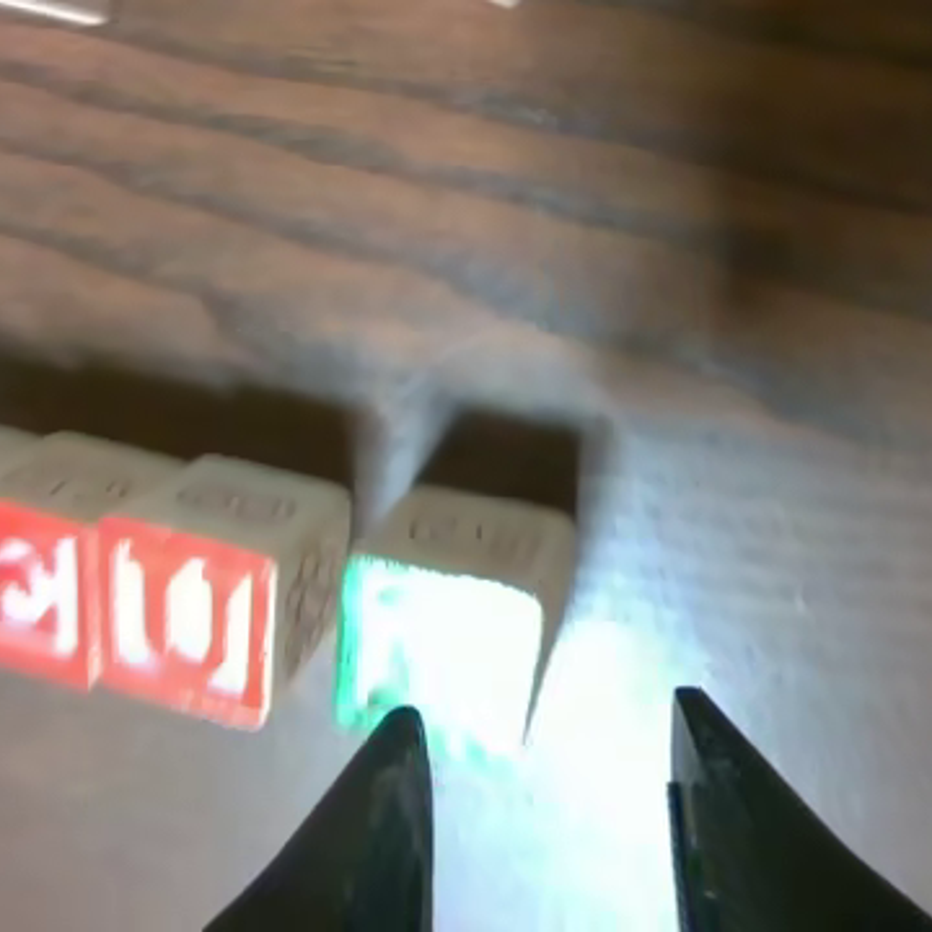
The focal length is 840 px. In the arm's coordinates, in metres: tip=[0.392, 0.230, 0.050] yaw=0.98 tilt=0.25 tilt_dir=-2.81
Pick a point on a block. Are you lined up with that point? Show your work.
Block: pixel (226, 544)
Spot straight below the gripper: (581, 603)
Gap right in the image ≈ -0.051 m
Gap up in the image ≈ 0.013 m
Image right, in the arm's axes = (cos(yaw), sin(yaw)) = (cos(0.98), sin(0.98)) = (0.557, 0.830)
Image up, in the arm's axes = (-sin(yaw), cos(yaw)) = (-0.830, 0.557)
Move = gap right * image right + gap up * image up = -0.051 * (0.557, 0.830) + 0.013 * (-0.830, 0.557) = (-0.039, -0.035) m
Target = tip + move = (0.392, 0.230) + (-0.039, -0.035) = (0.353, 0.195) m
Distance to move = sqrt((-0.039)^2 + (-0.035)^2) = 0.052 m
Lined up (within 0.02 m)? 0.052 >= 0.02, so no
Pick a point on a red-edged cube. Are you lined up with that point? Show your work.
Red-edged cube: pixel (11, 516)
Spot straight below the gripper: (581, 603)
Gap right in the image ≈ -0.088 m
Gap up in the image ≈ 0.014 m
Image right, in the arm's axes = (cos(yaw), sin(yaw)) = (cos(0.98), sin(0.98)) = (0.557, 0.830)
Image up, in the arm's axes = (-sin(yaw), cos(yaw)) = (-0.830, 0.557)
Move = gap right * image right + gap up * image up = -0.088 * (0.557, 0.830) + 0.014 * (-0.830, 0.557) = (-0.061, -0.065) m
Target = tip + move = (0.392, 0.230) + (-0.061, -0.065) = (0.331, 0.165) m
Distance to move = sqrt((-0.061)^2 + (-0.065)^2) = 0.089 m
Lined up (within 0.02 m)? 0.089 >= 0.02, so no
